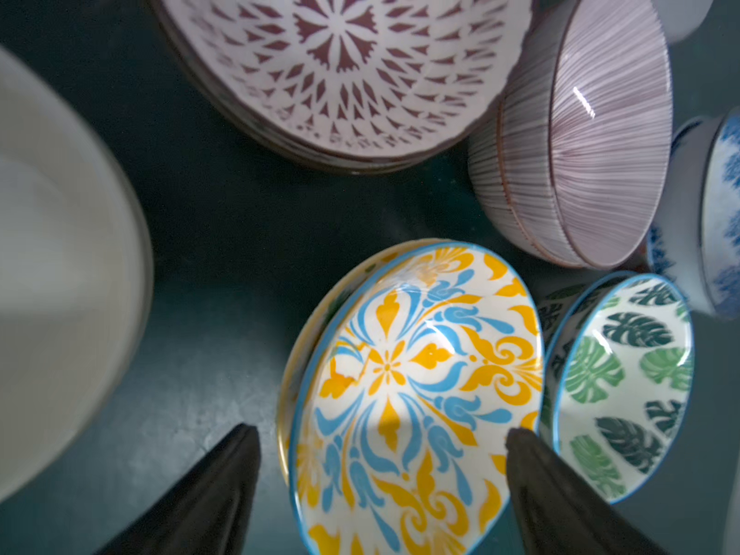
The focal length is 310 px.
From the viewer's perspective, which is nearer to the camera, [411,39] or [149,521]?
[149,521]

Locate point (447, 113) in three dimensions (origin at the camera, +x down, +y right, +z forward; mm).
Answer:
(-57, 29, 113)

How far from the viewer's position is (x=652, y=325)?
191mm

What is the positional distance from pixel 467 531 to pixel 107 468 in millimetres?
154

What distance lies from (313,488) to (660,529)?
43.8 cm

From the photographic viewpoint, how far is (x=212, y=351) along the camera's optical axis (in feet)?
0.47

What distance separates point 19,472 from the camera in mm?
76

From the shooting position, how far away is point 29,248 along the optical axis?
0.11 metres

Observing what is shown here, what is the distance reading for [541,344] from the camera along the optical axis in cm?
14.4

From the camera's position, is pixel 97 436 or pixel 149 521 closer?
pixel 149 521

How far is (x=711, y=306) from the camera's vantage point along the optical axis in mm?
182

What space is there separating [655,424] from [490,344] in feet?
0.47

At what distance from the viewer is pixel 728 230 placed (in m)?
0.19

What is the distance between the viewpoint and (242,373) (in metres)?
0.15

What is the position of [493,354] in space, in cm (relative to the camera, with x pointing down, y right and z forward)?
(3.6, 6.3, 15.6)

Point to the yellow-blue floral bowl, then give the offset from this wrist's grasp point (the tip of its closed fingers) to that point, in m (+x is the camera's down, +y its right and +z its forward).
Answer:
(415, 384), offset (0.005, 0.020, 0.070)

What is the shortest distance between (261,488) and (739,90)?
509 mm

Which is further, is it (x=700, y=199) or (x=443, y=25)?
(x=700, y=199)
